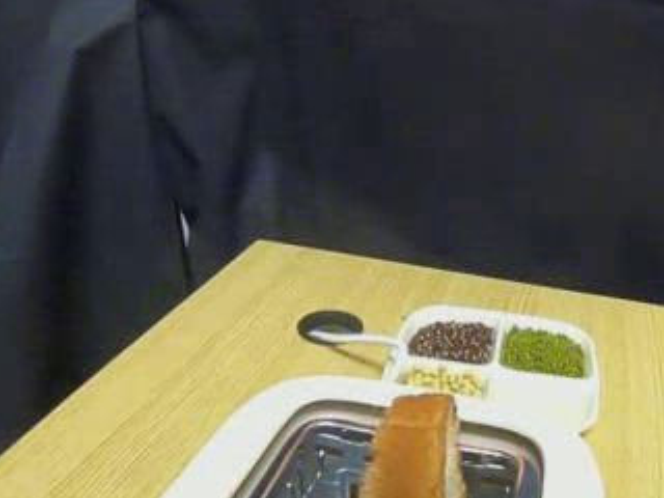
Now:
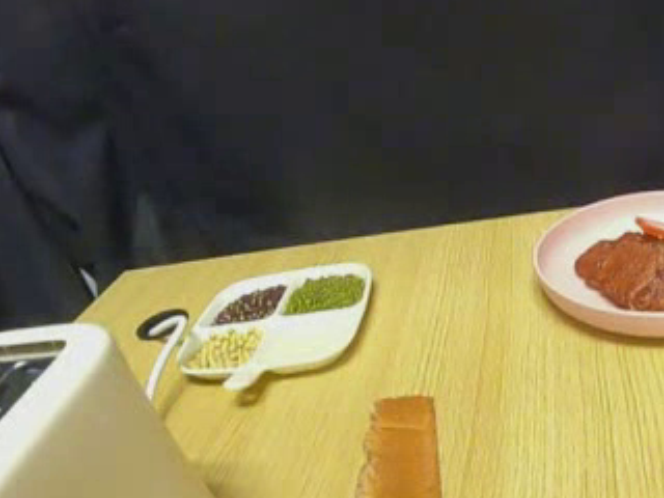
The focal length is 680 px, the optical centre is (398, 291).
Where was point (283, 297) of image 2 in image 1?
[493, 342]
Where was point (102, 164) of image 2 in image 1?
[241, 107]
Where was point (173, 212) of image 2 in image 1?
[294, 181]
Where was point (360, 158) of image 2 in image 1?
[549, 196]
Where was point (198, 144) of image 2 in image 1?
[372, 125]
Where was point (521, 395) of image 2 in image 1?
out of view
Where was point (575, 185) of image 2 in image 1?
out of view
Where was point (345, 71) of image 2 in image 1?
[576, 105]
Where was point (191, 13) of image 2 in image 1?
out of view
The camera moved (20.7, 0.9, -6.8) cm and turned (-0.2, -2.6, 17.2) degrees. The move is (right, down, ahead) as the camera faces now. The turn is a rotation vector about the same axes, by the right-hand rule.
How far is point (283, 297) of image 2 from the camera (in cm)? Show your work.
Same point in image 1: (493, 342)
Lens distortion: too large to triangulate
Depth ~ 58.9 cm
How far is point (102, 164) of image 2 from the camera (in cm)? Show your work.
Same point in image 1: (241, 107)
Lens distortion: too large to triangulate
Depth ~ 95.5 cm
